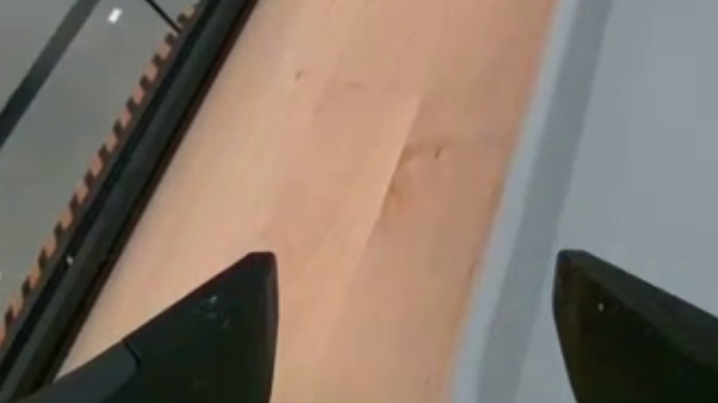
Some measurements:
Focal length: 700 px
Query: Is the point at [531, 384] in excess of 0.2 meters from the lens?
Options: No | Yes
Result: Yes
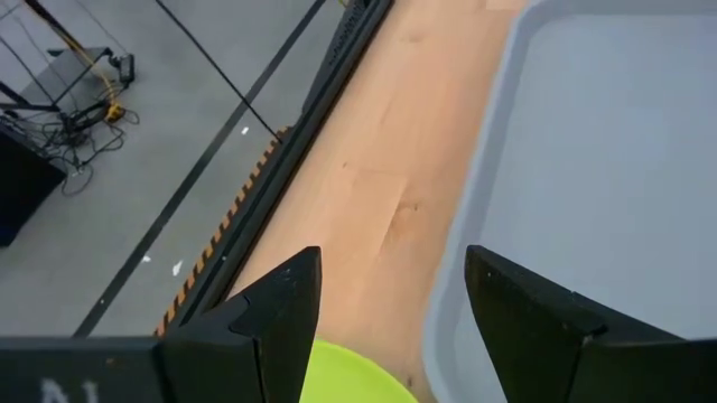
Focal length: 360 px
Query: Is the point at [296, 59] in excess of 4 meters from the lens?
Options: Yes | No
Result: No
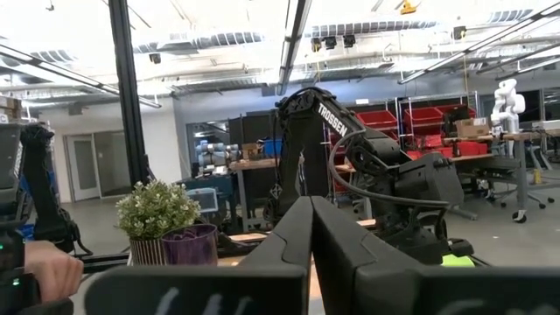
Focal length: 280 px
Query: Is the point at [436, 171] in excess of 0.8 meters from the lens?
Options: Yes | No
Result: No
